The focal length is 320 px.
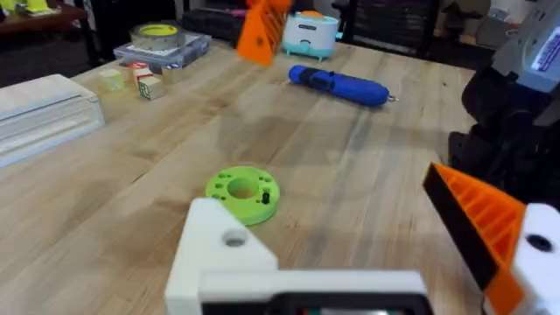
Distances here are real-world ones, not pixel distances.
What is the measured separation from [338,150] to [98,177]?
0.337 metres

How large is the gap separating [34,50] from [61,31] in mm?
467

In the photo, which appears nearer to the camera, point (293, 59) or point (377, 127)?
point (377, 127)

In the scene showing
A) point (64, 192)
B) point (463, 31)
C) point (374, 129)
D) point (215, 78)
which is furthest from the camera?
point (463, 31)

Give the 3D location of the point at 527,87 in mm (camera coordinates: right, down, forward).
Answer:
(273, -80, 348)

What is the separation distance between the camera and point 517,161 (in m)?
0.391

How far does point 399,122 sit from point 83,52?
3162mm

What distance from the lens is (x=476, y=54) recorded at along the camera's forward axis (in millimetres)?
1437

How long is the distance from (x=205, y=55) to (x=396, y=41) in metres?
1.236

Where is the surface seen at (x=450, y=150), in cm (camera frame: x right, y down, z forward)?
(27.7, -1.7, 51.1)

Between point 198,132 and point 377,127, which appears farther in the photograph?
point 377,127

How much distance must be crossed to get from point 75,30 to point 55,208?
3.567 meters

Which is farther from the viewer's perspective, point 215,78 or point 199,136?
point 215,78

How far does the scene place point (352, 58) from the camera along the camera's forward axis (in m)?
0.834

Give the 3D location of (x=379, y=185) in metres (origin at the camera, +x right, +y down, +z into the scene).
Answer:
(0.139, 0.033, 0.437)

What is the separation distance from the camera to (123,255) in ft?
1.048

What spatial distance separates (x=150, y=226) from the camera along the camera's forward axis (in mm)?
351

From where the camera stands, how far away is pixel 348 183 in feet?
1.427

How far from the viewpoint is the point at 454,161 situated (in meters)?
0.474

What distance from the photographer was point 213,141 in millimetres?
488

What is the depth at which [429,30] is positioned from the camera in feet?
4.882

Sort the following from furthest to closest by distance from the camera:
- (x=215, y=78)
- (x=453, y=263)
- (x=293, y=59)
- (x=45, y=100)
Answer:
(x=293, y=59)
(x=215, y=78)
(x=45, y=100)
(x=453, y=263)

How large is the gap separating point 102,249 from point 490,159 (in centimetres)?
47.2
